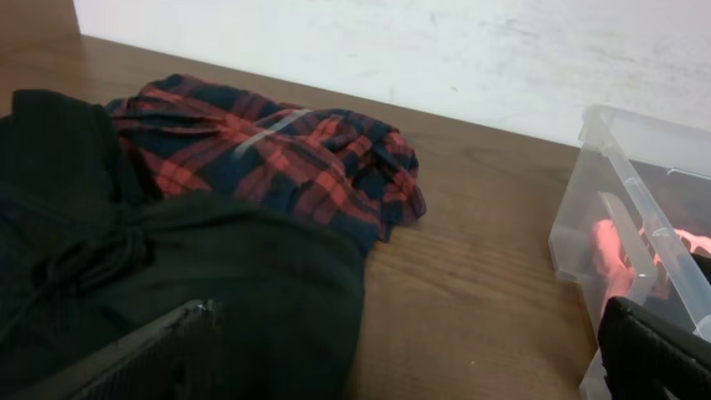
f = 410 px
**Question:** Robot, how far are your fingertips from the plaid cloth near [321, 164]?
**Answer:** I estimate 24.3 cm.

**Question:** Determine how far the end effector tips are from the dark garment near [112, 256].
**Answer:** It's 19.3 cm.

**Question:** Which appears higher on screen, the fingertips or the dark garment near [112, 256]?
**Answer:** The dark garment near [112, 256] is higher in the picture.

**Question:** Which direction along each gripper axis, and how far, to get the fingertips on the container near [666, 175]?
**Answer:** The fingertips will meet the container near [666, 175] after a gripper-frame move of 24.8 cm right, 9.0 cm down and 26.5 cm forward.

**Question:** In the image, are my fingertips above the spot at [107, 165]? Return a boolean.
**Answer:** False.

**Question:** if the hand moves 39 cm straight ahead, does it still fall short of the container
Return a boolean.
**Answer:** False

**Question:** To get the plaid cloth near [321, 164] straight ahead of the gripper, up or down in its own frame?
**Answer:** In the gripper frame, pointing straight at the plaid cloth near [321, 164] requires the gripper to move down.

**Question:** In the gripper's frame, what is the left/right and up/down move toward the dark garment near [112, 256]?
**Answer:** Move the gripper 15.3 cm left and 5.9 cm down.

